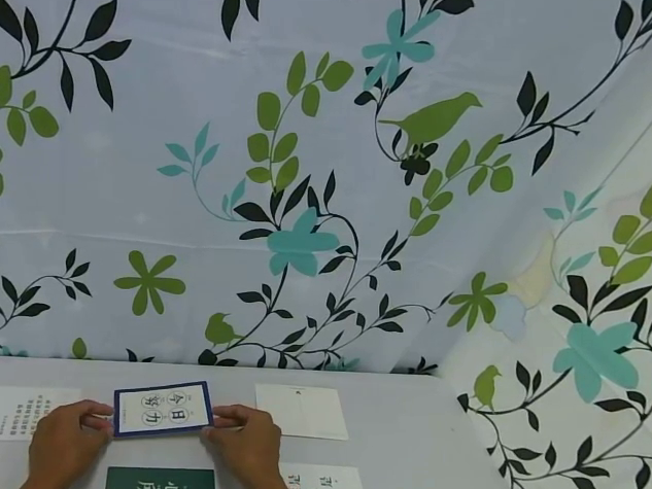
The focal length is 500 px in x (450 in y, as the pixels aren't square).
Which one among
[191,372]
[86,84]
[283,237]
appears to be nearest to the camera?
[86,84]

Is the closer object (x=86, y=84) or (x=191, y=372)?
(x=86, y=84)

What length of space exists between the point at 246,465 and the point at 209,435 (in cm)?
9.6

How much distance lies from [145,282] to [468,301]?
542 mm

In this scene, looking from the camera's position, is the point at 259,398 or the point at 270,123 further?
the point at 259,398

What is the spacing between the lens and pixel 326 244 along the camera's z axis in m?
0.72

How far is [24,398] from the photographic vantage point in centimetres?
64.2

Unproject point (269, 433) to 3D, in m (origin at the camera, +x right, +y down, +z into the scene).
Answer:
(-0.074, 0.273, 0.639)

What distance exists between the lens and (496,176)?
2.322 ft

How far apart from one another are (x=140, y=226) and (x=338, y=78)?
1.020 ft

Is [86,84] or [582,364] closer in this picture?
[86,84]

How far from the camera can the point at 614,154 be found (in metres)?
0.70

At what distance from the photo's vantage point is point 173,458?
0.65 meters

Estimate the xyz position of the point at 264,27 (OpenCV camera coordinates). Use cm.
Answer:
(-6.3, -24.2, 50.2)

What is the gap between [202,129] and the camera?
1.812 feet

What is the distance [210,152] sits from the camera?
22.60 inches

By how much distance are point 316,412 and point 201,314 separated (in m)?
0.26

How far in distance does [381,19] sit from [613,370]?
0.54 metres

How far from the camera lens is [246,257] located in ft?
2.28

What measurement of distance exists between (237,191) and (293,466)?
1.472 ft

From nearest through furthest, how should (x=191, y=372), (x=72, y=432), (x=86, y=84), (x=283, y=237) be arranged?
(x=86, y=84) → (x=72, y=432) → (x=283, y=237) → (x=191, y=372)

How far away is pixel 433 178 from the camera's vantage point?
69.0 centimetres

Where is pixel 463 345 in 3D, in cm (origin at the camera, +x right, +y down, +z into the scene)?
(23.4, 19.8, 93.5)
